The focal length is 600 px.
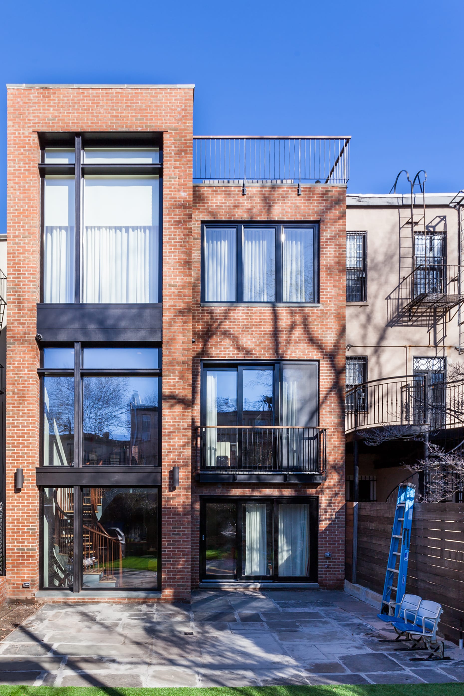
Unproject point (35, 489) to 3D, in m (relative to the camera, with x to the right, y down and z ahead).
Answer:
(-3.71, 2.66, 11.33)

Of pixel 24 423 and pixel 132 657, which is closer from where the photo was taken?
pixel 132 657

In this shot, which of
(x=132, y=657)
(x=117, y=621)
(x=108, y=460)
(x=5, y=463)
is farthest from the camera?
(x=5, y=463)

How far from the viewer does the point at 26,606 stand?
10735mm

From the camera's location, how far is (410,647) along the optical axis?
27.3ft

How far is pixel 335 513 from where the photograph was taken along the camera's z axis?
12.8 meters

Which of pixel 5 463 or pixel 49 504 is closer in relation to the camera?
pixel 49 504

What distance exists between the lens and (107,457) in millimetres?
11583

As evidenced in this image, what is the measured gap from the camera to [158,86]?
11896mm

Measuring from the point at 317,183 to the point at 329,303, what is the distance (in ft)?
8.78

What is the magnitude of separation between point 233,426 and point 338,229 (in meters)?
4.89

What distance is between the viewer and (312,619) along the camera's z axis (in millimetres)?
10068

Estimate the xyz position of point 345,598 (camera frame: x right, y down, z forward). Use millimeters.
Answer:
(2229, 4924, 11793)

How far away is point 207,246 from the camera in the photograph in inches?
526

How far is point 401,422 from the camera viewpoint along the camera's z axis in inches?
515

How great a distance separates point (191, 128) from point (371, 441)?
7486 mm

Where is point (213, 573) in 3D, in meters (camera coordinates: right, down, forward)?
(-0.39, 4.73, 12.58)

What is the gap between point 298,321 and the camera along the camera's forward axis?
1312cm

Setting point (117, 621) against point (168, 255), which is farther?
point (168, 255)

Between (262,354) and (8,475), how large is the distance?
564 cm

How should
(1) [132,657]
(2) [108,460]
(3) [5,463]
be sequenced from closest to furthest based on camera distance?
(1) [132,657] → (2) [108,460] → (3) [5,463]

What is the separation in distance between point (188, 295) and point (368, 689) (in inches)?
292

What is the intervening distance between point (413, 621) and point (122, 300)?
7584 mm
